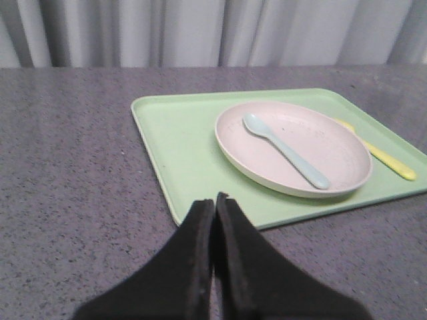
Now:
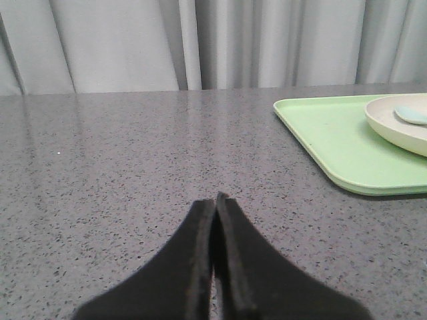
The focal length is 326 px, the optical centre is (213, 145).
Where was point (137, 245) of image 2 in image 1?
out of view
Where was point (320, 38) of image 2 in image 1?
[185, 18]
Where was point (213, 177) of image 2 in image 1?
[53, 226]
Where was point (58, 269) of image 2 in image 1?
out of view
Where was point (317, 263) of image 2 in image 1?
out of view
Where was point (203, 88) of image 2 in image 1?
[54, 61]
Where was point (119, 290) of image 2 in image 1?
on the gripper
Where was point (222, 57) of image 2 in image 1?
[74, 29]
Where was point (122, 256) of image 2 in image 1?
out of view
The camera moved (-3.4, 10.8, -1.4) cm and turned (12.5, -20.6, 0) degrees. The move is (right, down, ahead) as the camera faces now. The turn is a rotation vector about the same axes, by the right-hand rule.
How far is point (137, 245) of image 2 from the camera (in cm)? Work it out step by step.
Match in image 1: out of view, so can't triangulate
Estimated depth ≈ 23.0 cm
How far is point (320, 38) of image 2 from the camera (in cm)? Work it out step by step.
Match in image 1: (185, 18)
Lens distortion: small
With the camera's turn undone = (185, 18) rotated by (-12.5, 20.6, 0) degrees = (303, 92)
Disparity in y = 92 − 38 = 54 px
Pixels from centre = 92 − 145 = -53 px
Depth = (focal length × move down − pixels from centre × move ahead) ÷ disparity = (326 × 10.8 − (-53) × (-1.4)) ÷ 54 = (3520.8 − 74.2) ÷ 54 = 3446.6 ÷ 54 = 63.8 cm
